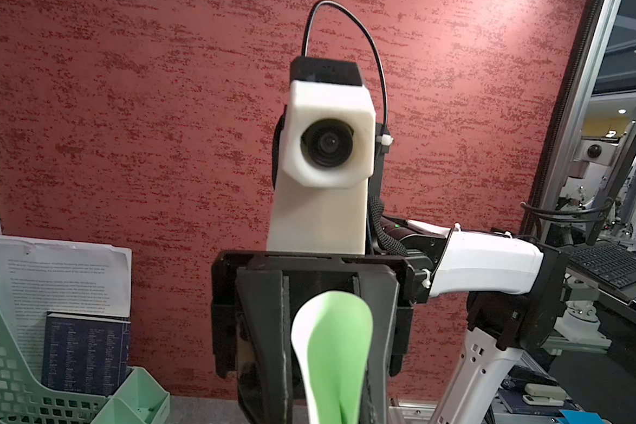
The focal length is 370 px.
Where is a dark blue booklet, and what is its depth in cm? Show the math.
Pixel: (85, 341)
Edges: (82, 392), (88, 314)
Size in the image = √((88 - 82)² + (392 - 314)²) = 78 px
Actual size ≈ 13.0 cm
Depth = focal length × actual size / size in the image = 370 × 13.0 / 78 = 61.7 cm
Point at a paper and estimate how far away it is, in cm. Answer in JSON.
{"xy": [42, 275], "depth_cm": 61.8}
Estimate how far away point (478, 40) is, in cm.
64.4
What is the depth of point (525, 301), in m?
0.42
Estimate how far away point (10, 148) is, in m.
0.62
